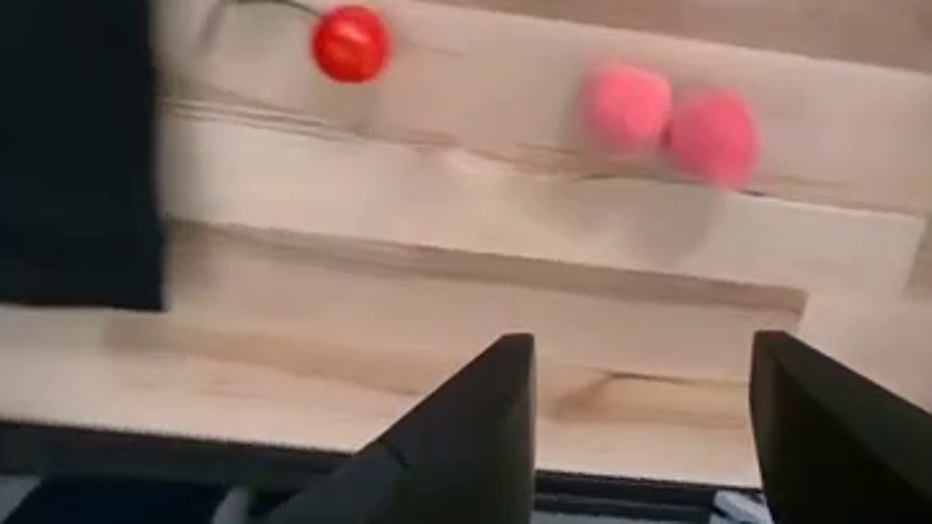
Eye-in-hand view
Exceeds 1 cm in width: the red ball near <347, 40>? True or false? -> True
Estimate the camera's range to the red ball near <347, 40>. -> 26.8 cm
